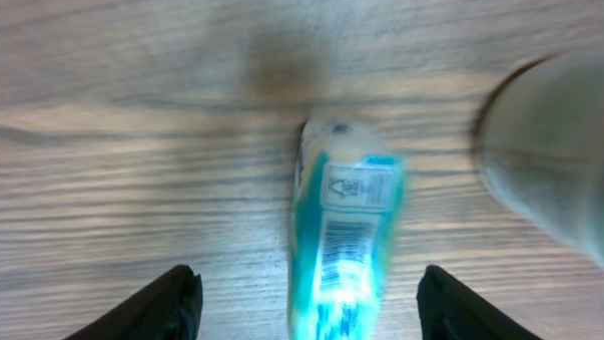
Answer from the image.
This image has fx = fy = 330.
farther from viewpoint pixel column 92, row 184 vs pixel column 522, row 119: pixel column 92, row 184
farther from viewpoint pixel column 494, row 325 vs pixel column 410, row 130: pixel column 410, row 130
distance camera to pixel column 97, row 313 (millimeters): 160
